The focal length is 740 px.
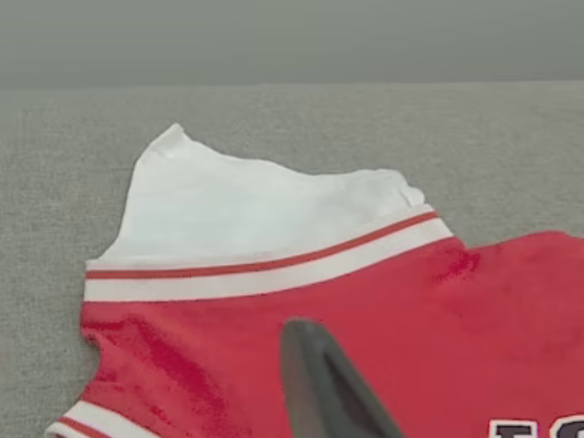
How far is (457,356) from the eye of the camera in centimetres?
30.8

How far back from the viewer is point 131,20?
2.149 ft

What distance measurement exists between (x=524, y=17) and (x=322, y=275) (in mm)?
563

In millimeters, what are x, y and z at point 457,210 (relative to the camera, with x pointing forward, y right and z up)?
(394, 78, 3)

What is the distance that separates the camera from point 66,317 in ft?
0.914

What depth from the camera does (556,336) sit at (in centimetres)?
33.0

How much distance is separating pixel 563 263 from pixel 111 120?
235mm

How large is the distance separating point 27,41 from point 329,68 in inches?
11.41

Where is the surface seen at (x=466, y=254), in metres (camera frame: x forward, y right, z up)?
(0.344, 0.073, -0.016)

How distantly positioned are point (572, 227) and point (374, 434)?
0.344m

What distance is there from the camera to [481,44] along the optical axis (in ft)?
2.601

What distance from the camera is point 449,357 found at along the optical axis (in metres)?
0.306

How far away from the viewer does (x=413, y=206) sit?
0.342 m

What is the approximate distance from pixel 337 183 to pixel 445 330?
9.4 centimetres

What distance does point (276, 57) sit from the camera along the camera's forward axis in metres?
0.728

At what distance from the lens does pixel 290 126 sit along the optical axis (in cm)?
43.7

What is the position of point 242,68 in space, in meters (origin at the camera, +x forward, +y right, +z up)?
(0.722, -0.049, 0.143)
